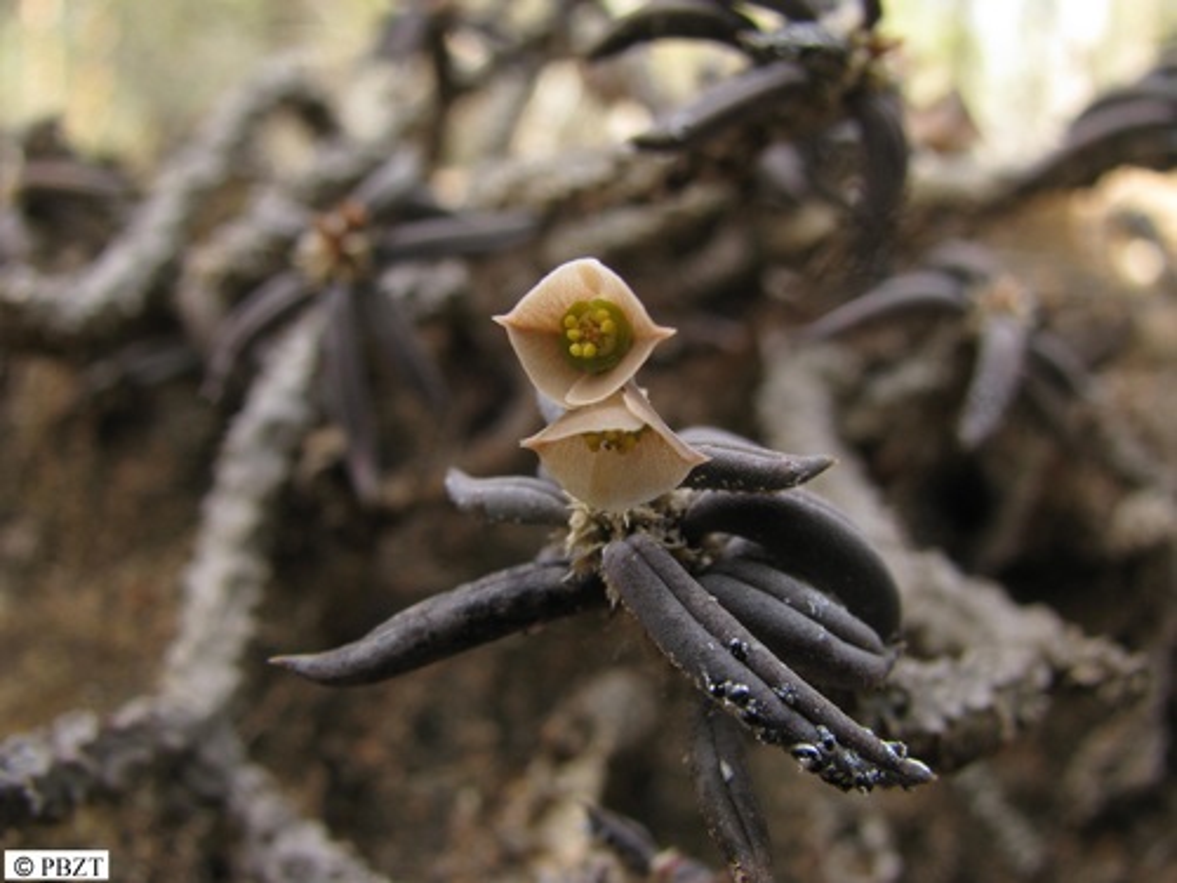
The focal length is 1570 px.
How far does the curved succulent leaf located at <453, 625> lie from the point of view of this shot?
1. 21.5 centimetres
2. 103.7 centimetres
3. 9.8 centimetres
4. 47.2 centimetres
3
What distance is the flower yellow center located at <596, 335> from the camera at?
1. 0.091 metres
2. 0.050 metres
1
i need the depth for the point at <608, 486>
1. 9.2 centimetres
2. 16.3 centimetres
1
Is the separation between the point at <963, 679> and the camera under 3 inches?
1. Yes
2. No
2
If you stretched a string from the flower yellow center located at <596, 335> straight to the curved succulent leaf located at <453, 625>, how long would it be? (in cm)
2.1 centimetres
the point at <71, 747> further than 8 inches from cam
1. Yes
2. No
2
